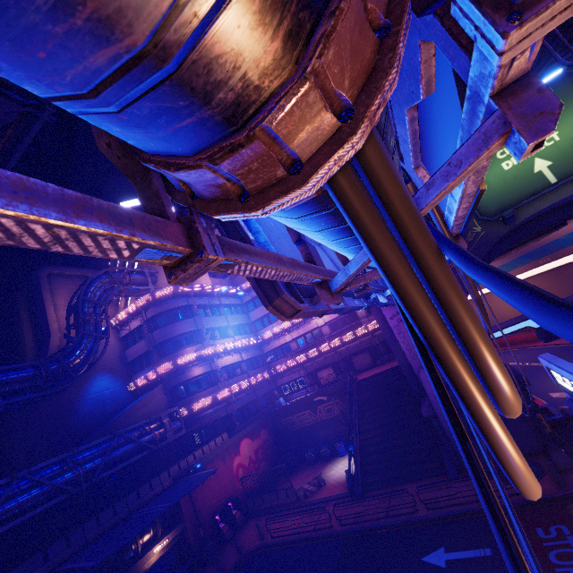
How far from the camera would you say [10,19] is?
0.69 m

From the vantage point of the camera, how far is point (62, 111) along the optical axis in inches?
2164

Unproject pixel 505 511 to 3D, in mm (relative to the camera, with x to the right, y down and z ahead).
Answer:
(10231, 10524, 13391)

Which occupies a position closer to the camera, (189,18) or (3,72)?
(189,18)

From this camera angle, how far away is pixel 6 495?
1341cm

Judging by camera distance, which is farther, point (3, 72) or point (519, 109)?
point (519, 109)

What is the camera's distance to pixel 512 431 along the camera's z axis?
648 inches

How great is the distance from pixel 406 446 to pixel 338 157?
24.5 meters

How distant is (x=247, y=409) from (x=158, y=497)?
14199 millimetres

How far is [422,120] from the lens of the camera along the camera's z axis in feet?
24.9

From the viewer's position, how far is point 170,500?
17172mm

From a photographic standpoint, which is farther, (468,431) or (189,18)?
(468,431)

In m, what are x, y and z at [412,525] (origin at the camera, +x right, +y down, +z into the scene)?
(6.64, 12.65, 15.13)

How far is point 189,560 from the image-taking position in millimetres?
20031

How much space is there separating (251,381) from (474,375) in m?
33.6

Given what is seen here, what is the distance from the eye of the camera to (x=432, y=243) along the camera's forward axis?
6.07 ft

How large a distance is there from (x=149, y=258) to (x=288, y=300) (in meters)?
2.70

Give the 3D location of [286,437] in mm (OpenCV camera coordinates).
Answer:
(51, 17163, 32594)

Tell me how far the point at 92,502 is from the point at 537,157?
32.8 m

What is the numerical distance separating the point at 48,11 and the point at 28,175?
68.6 m

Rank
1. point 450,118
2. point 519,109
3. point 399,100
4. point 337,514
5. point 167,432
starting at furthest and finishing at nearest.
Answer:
1. point 167,432
2. point 337,514
3. point 450,118
4. point 399,100
5. point 519,109

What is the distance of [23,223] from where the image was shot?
1009 mm

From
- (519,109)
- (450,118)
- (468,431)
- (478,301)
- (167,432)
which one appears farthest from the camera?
(167,432)
